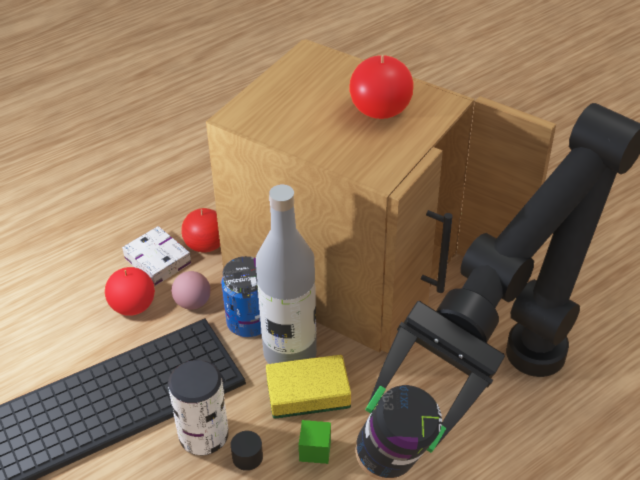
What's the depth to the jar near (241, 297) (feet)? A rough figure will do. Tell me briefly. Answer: Looking through the camera, the jar near (241, 297) is about 4 feet away.
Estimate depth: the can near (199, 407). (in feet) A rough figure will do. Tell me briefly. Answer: The z-distance from the camera to the can near (199, 407) is 4 feet.
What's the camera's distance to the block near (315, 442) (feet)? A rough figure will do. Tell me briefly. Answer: The camera sees the block near (315, 442) at a depth of 4 feet.
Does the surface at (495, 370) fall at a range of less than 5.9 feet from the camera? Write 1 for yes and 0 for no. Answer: 1
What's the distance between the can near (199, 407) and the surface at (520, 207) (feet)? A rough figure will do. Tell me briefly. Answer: The surface at (520, 207) lies at a distance from the can near (199, 407) of about 2 feet.
